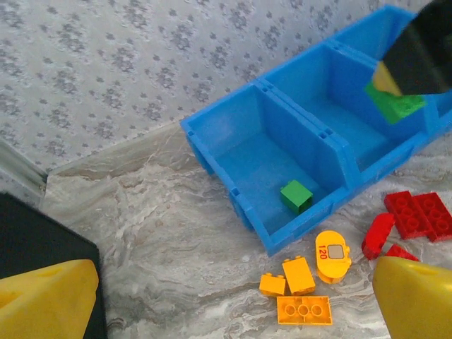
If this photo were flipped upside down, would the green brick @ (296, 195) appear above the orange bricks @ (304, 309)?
no

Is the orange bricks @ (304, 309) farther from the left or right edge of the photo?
left

